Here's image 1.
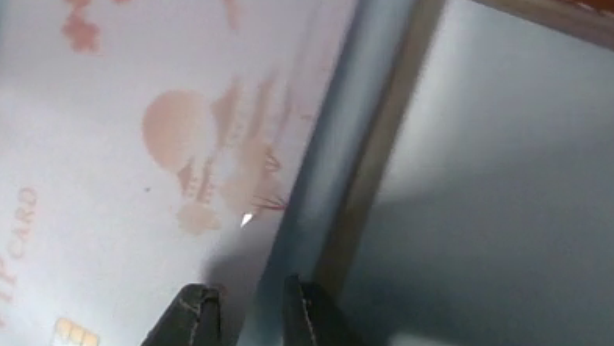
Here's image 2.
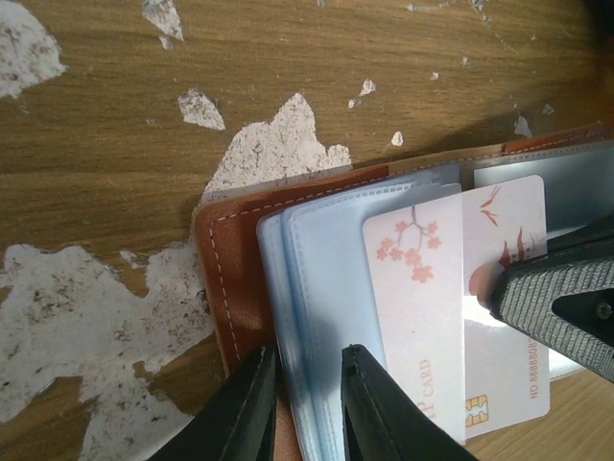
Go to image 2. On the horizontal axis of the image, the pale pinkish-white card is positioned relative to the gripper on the right.
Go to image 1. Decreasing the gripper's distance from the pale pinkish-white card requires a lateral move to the left.
